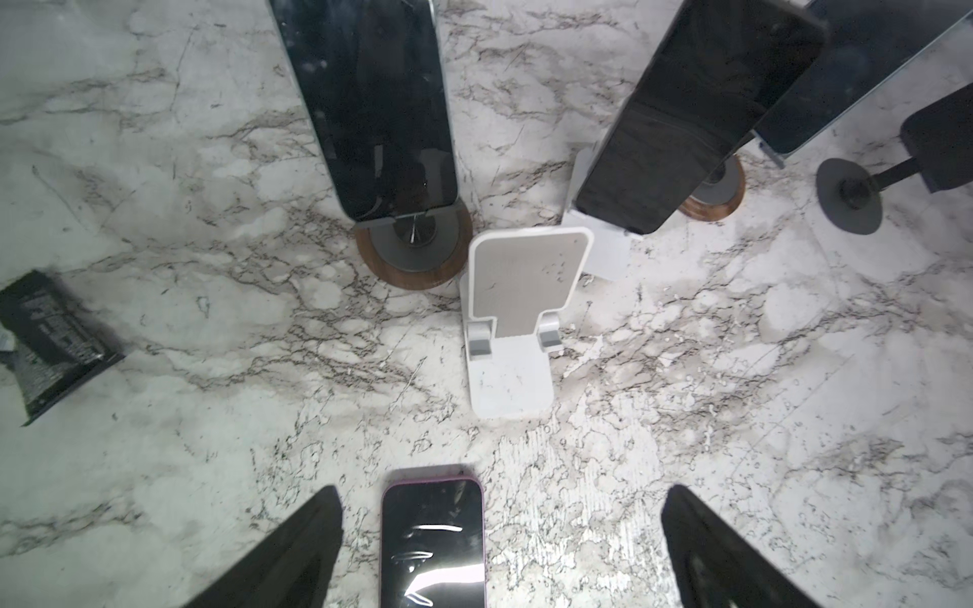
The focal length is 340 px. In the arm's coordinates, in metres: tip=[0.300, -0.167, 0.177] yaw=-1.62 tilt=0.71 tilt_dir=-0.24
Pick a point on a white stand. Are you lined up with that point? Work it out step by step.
White stand: at (518, 283)
Spot straight below the gripper: (460, 436)
Error right in the picture ~ 0.026 m
Error up in the picture ~ 0.086 m
Picture right, in the arm's axes = (cos(yaw), sin(yaw)) = (cos(-1.62), sin(-1.62)) = (-0.049, -0.999)
Picture up, in the arm's axes = (-sin(yaw), cos(yaw)) = (0.999, -0.049)
Move = error right * picture right + error up * picture up = 0.026 * (-0.049, -0.999) + 0.086 * (0.999, -0.049) = (0.085, -0.030) m
Target = tip + move = (0.300, -0.167) + (0.085, -0.030) = (0.385, -0.197) m
Distance to move = sqrt(0.085**2 + (-0.030)**2) = 0.090 m
Lined up (within 0.02 m)? 0.090 >= 0.02, so no
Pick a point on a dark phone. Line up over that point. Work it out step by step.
Dark phone: at (738, 49)
Spot straight below the gripper: (460, 436)
Error right in the picture ~ 0.124 m
Error up in the picture ~ 0.184 m
Picture right, in the arm's axes = (cos(yaw), sin(yaw)) = (cos(-1.62), sin(-1.62)) = (-0.049, -0.999)
Picture up, in the arm's axes = (-sin(yaw), cos(yaw)) = (0.999, -0.049)
Move = error right * picture right + error up * picture up = 0.124 * (-0.049, -0.999) + 0.184 * (0.999, -0.049) = (0.178, -0.133) m
Target = tip + move = (0.300, -0.167) + (0.178, -0.133) = (0.478, -0.300) m
Distance to move = sqrt(0.178**2 + (-0.133)**2) = 0.222 m
Lined up already (within 0.02 m)? 0.222 >= 0.02, so no
